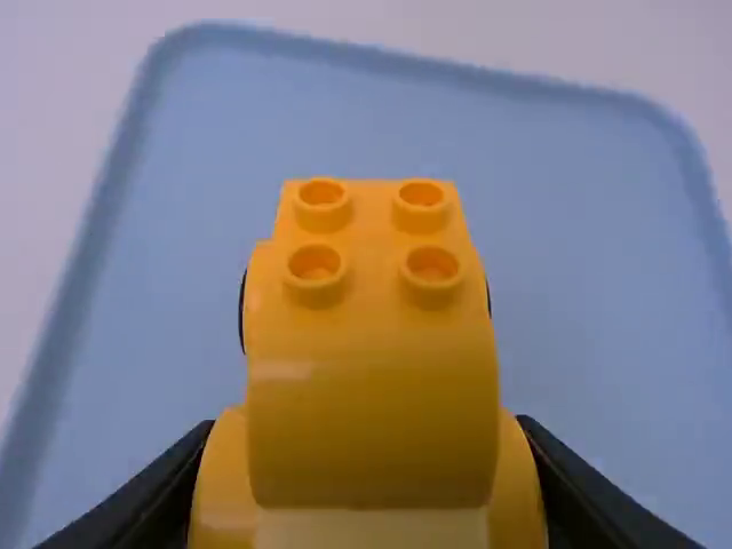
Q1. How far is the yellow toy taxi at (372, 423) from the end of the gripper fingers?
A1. Roughly 36 millimeters

